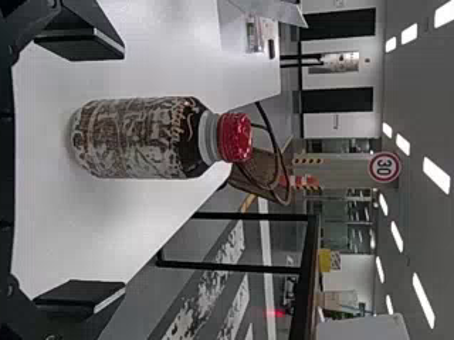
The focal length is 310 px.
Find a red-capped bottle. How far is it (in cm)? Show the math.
Pixel: (141, 138)
Opposite edges: (71, 138), (250, 138)
Span in the image = 250 - 71 = 179 px
Physical span ≈ 13.4 cm
Distance = focal length * physical span / span in the image = 310 * 13.4 / 179 = 23.2 cm
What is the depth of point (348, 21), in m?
7.914
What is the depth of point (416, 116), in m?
5.653
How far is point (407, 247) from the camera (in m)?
6.367
